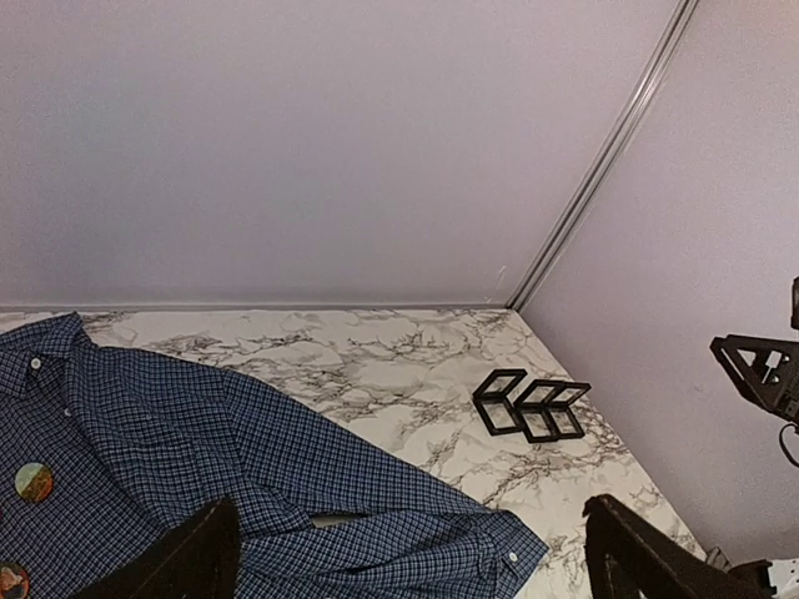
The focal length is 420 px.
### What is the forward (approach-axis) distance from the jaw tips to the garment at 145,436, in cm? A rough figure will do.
Approximately 22 cm.

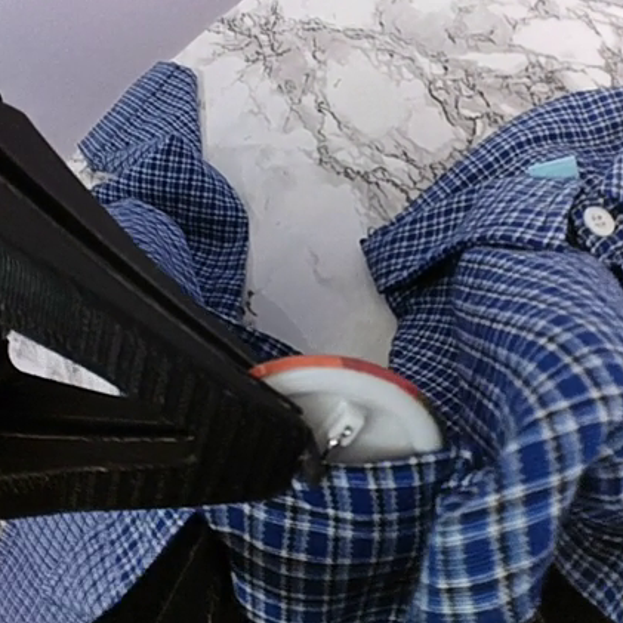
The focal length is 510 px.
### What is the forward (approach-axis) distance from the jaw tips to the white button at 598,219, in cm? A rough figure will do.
Approximately 10 cm.

